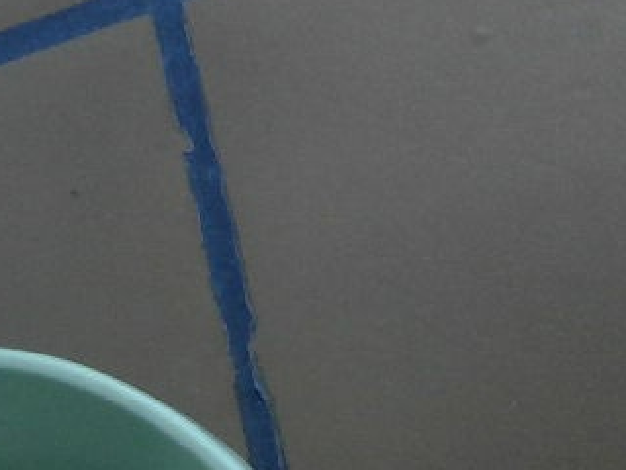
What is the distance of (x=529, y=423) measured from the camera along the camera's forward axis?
220 mm

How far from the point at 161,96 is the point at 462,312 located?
10.1 centimetres

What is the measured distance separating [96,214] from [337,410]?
86mm

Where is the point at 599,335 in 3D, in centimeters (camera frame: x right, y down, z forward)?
(6.9, 2.4, 21.9)

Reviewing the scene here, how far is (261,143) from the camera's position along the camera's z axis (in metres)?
0.244

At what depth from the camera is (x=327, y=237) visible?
0.236 metres

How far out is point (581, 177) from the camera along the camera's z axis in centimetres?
22.6

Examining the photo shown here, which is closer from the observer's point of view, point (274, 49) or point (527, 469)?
point (527, 469)

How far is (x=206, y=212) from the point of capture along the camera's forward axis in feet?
0.801

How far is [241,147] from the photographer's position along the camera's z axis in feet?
0.803

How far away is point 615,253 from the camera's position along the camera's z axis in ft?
0.726

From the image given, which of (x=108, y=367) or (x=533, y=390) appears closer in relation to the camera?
(x=533, y=390)

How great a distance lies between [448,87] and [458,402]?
8.0 centimetres

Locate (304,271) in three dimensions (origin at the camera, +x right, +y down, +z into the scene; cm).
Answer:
(-0.2, 0.9, 23.6)

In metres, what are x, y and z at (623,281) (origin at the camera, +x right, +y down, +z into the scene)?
(0.075, 0.011, 0.220)

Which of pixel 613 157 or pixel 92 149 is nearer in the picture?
pixel 613 157

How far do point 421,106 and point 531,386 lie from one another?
76mm

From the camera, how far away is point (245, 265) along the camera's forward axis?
0.240 metres

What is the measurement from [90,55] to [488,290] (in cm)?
12.9

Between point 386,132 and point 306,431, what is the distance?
8.0cm

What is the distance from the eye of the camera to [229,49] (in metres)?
0.249
